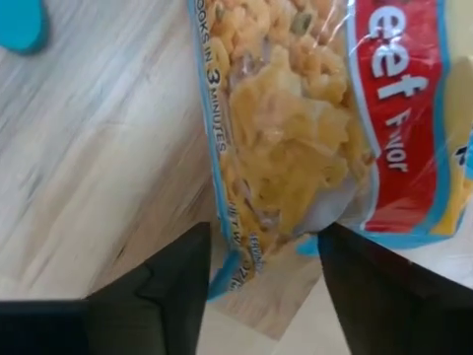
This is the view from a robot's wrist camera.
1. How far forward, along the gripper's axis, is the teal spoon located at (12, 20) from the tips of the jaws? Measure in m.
That'd be 0.007 meters.
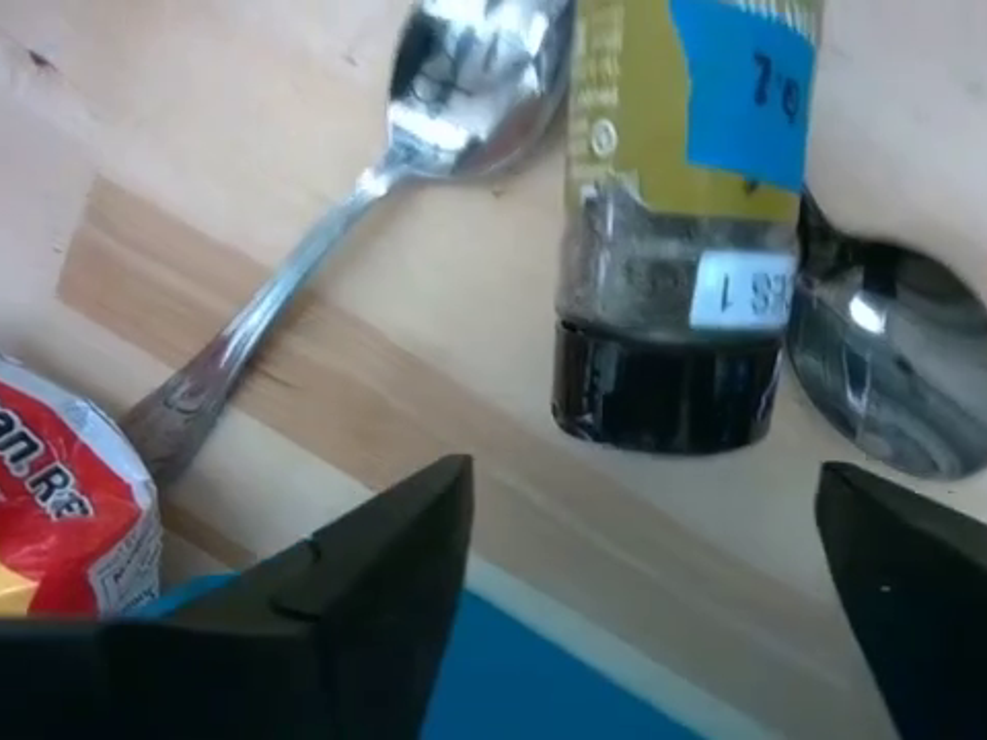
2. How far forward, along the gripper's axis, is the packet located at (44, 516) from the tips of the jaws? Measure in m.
That'd be 0.030 meters.
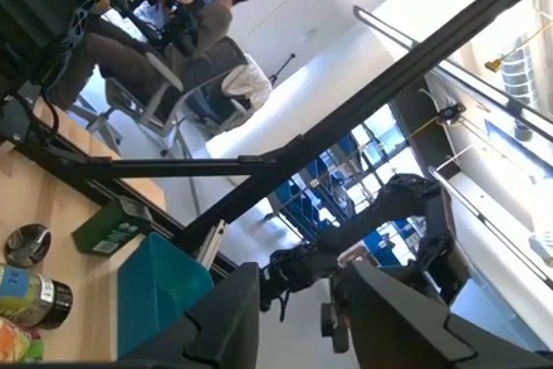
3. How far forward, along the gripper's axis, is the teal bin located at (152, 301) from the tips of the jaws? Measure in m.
That'd be 0.301 meters.
